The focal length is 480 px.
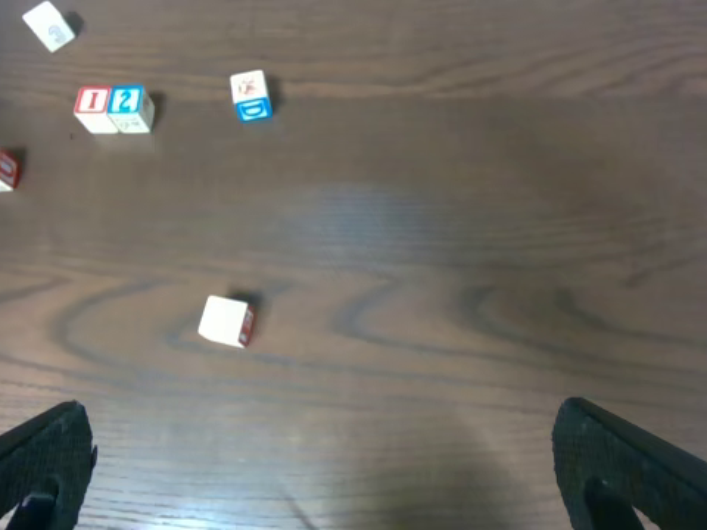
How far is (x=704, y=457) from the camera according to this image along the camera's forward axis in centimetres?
34.5

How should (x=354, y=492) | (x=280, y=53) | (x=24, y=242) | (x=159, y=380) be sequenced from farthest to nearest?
(x=280, y=53)
(x=24, y=242)
(x=159, y=380)
(x=354, y=492)

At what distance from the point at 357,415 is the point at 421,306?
97 mm

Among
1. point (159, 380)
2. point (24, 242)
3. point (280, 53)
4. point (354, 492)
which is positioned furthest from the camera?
point (280, 53)

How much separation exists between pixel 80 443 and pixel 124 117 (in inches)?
15.51

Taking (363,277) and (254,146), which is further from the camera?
(254,146)

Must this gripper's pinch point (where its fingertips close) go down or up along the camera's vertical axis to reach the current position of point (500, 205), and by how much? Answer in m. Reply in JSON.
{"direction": "up", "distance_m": 0.084}

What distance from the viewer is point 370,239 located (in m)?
0.40

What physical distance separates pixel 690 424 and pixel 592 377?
68 mm

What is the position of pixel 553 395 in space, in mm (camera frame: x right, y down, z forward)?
(144, 95, 358)

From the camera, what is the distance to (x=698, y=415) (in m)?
0.35

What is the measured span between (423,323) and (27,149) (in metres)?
0.40

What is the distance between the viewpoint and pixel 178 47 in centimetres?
46.7

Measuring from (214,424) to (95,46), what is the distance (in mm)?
400

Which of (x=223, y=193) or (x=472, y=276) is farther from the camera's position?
(x=223, y=193)

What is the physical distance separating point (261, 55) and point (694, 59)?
1.308 feet

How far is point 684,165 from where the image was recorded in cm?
41.8

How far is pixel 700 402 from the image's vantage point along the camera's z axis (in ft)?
1.17

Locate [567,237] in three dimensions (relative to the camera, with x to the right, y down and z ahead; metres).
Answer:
(0.171, -0.022, 0.398)

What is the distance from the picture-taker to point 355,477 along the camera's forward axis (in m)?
0.34

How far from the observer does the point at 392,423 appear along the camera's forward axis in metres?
0.35

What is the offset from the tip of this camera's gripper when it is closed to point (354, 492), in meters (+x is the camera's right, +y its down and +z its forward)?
(0.008, 0.125, 0.242)

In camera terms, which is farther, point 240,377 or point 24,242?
point 24,242

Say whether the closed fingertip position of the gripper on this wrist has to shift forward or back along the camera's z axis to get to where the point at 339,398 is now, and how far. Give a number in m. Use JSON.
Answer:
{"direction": "forward", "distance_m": 0.262}

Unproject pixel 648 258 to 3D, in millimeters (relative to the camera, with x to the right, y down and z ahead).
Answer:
(230, -5, 392)

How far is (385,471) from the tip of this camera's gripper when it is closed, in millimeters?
272

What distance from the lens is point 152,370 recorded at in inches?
14.31
